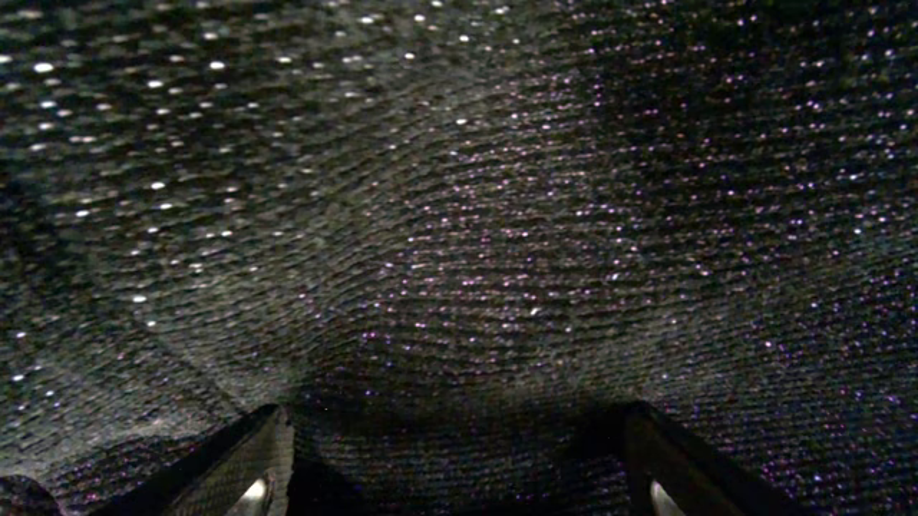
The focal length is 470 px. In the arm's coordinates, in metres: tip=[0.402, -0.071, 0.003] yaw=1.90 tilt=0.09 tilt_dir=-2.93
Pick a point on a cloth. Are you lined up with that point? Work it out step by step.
Cloth: at (441, 221)
Going straight down, the gripper lands at: (455, 397)
Gap right in the picture ≈ -0.003 m
Gap up in the picture ≈ 0.040 m
Picture right, in the arm's axes = (cos(yaw), sin(yaw)) = (cos(1.90), sin(1.90)) = (-0.323, 0.946)
Picture up, in the arm's axes = (-sin(yaw), cos(yaw)) = (-0.946, -0.323)
Move = gap right * picture right + gap up * picture up = -0.003 * (-0.323, 0.946) + 0.040 * (-0.946, -0.323) = (-0.037, -0.016) m
New position = tip + move = (0.402, -0.071) + (-0.037, -0.016) = (0.365, -0.087) m
Distance to move = sqrt((-0.037)^2 + (-0.016)^2) = 0.040 m
Lined up (within 0.02 m)? 0.040 >= 0.02, so no
